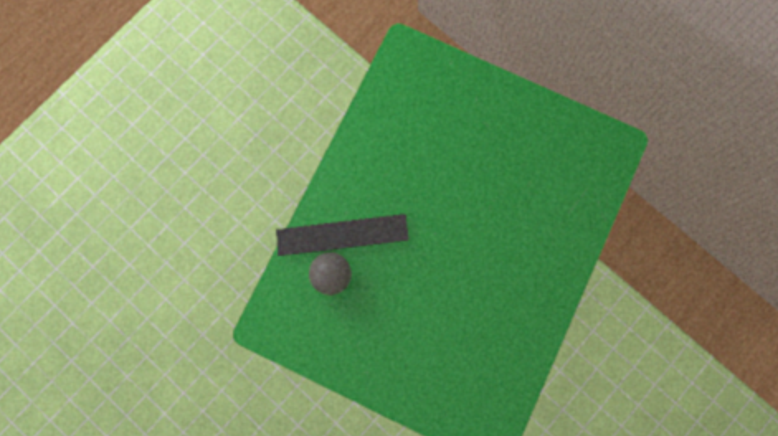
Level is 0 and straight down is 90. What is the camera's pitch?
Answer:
80°
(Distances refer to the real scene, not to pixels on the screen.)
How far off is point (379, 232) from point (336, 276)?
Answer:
2.8 inches
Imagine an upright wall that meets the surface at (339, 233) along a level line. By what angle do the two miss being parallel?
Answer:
90°
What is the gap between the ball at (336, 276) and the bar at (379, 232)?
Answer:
0.4 inches
